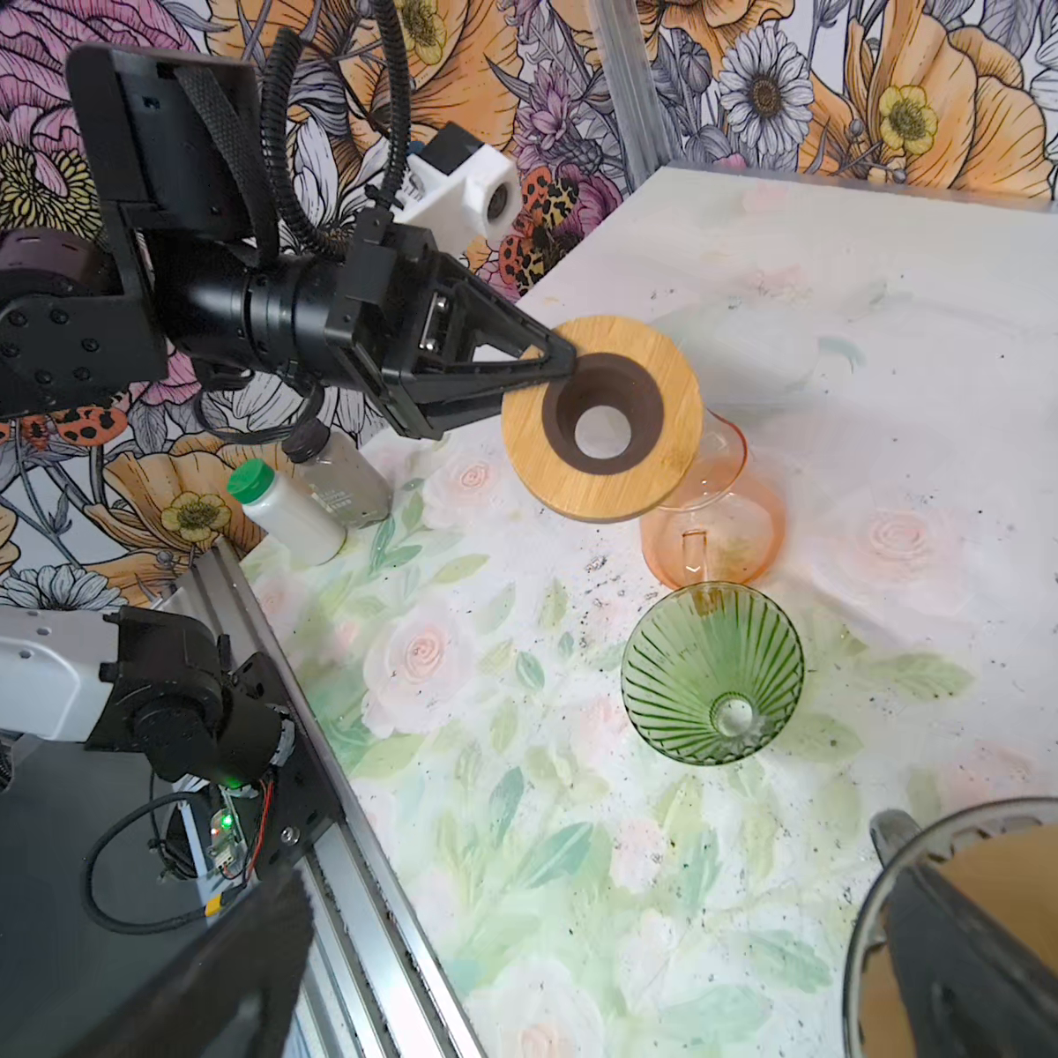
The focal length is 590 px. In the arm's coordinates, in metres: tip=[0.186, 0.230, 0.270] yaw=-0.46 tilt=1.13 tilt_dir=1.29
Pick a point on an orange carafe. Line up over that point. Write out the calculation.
Orange carafe: pixel (712, 534)
Where the gripper would land: (783, 978)
Offset right in the picture ≈ 0.004 m
Offset up in the picture ≈ 0.210 m
Picture right, in the arm's axes = (cos(yaw), sin(yaw)) = (cos(-0.46), sin(-0.46)) = (0.896, -0.444)
Picture up, in the arm's axes = (-sin(yaw), cos(yaw)) = (0.444, 0.896)
Move = offset right * picture right + offset up * picture up = 0.004 * (0.896, -0.444) + 0.210 * (0.444, 0.896) = (0.097, 0.186) m
Target = tip + move = (0.186, 0.230) + (0.097, 0.186) = (0.283, 0.416) m
Distance to move = sqrt(0.097^2 + 0.186^2) = 0.210 m
Already lined up (within 0.02 m)? 0.210 >= 0.02, so no
